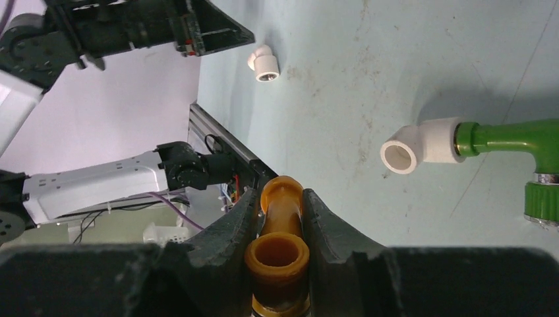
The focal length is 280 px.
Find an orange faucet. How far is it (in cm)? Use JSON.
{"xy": [279, 254], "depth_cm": 10.1}
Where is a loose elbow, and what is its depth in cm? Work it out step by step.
Position in the image: (264, 64)
Edge pixels: (255, 49), (272, 80)
Size in the image = sqrt((272 - 255)**2 + (80 - 49)**2) = 35 px
True size ~ 5.5 cm
Depth = focal length * true size / size in the image = 280 * 5.5 / 35 = 44.0 cm
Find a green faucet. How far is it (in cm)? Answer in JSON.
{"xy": [514, 140], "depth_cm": 19.1}
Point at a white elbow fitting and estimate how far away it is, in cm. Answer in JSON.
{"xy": [419, 145], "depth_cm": 23.1}
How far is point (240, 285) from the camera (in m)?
0.082
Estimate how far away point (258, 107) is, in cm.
51.5
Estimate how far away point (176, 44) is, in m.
0.366
